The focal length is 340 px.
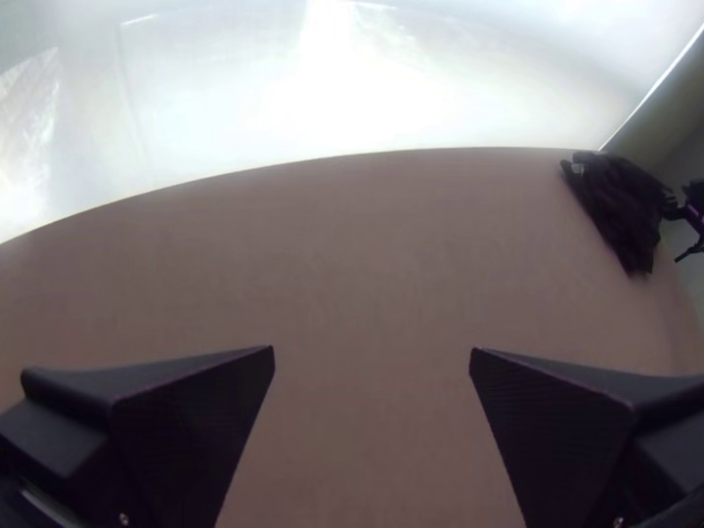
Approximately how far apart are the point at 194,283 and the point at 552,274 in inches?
16.42

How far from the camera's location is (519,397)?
0.07 meters

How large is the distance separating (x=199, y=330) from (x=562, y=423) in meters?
0.28

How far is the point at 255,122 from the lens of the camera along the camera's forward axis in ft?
1.52

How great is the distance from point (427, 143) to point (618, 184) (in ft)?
1.29

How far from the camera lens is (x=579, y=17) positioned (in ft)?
1.25

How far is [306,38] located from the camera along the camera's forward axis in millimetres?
359

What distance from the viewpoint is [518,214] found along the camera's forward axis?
41.8cm

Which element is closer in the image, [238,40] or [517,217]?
[238,40]

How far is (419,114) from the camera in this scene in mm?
549

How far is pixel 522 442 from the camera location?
7.1cm

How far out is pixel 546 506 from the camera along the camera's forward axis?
5.5 cm

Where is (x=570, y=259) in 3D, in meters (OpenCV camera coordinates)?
(0.307, -0.008, 0.404)

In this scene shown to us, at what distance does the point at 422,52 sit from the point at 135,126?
1.411 ft

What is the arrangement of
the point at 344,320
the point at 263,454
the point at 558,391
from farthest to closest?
the point at 344,320
the point at 263,454
the point at 558,391

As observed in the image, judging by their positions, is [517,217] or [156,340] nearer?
[156,340]

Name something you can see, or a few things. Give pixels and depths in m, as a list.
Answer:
- shirt (621,206): 0.450 m

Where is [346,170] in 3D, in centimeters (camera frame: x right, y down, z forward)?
(-0.7, -10.9, 38.4)
